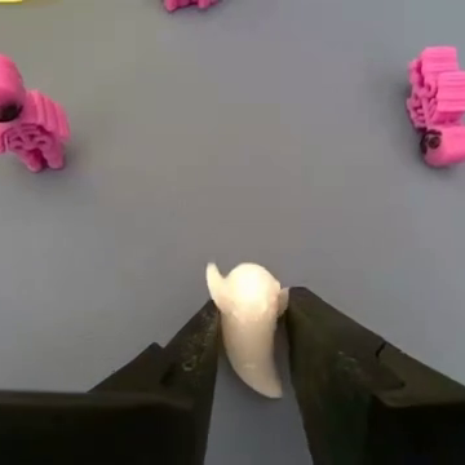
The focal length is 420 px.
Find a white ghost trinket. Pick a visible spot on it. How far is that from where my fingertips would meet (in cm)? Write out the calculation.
Where the fingertips would meet: at (240, 310), depth ≈ 11.0 cm
White ghost trinket: at (248, 320), depth ≈ 9.6 cm
Forward = object depth - fingertip depth = 9.6 - 11.0 = -1.4 cm
Right of the fingertips ≈ 0.1 cm
Down from the fingertips ≈ 0.0 cm
Distance = √(forward² + right² + down²) = √((-1.4)² + 0.1² + 0.0²) = 1.4 cm
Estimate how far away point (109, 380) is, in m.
0.06
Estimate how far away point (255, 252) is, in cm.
11.7
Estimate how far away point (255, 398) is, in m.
0.10
